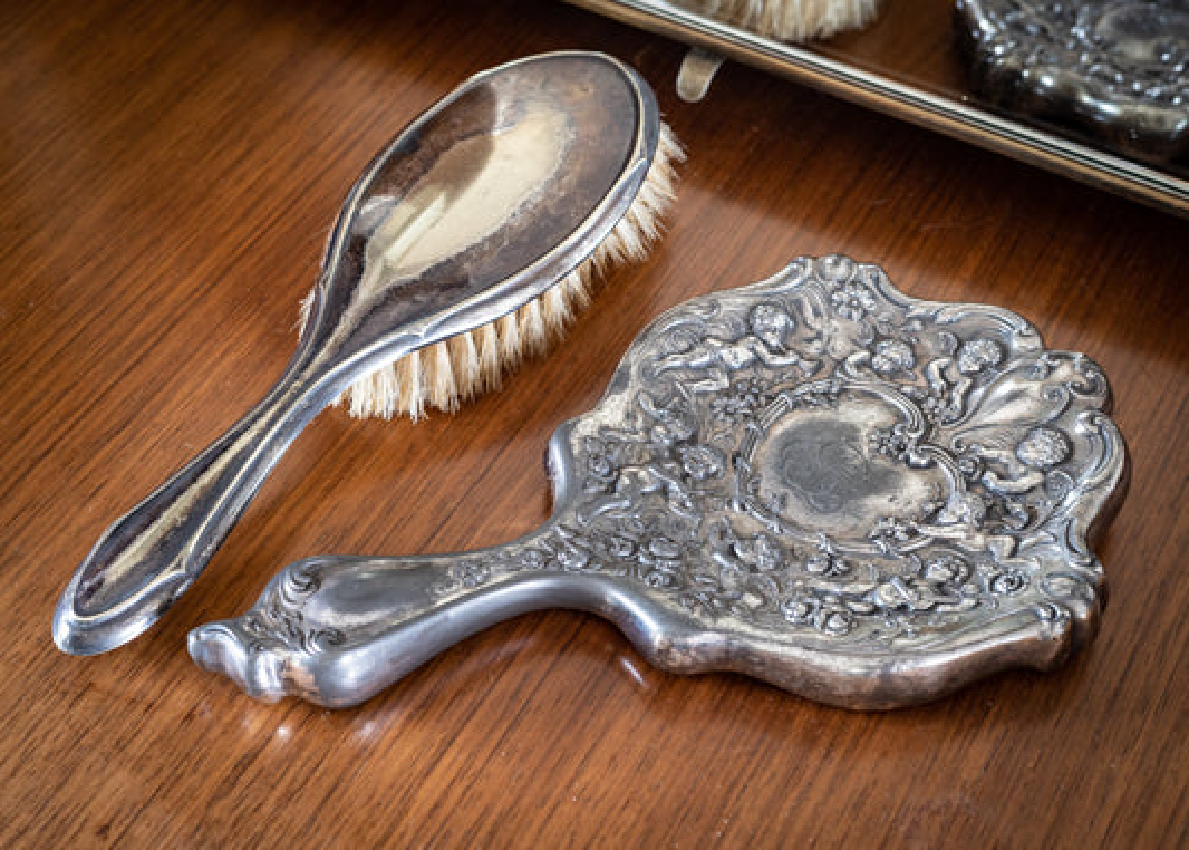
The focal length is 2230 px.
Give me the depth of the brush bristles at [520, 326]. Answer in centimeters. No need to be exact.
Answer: ~57cm
